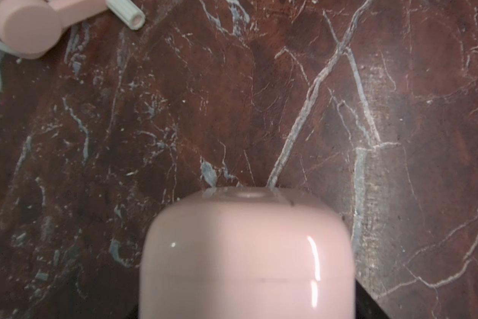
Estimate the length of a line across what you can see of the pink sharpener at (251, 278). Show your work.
Physical size ≈ 5.6 cm
Edges: (140, 278), (354, 278)
Size in pixels = 354 - 140 = 214 px
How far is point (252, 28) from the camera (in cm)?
14.8
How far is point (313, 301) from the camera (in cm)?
6.1
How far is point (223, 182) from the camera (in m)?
0.14
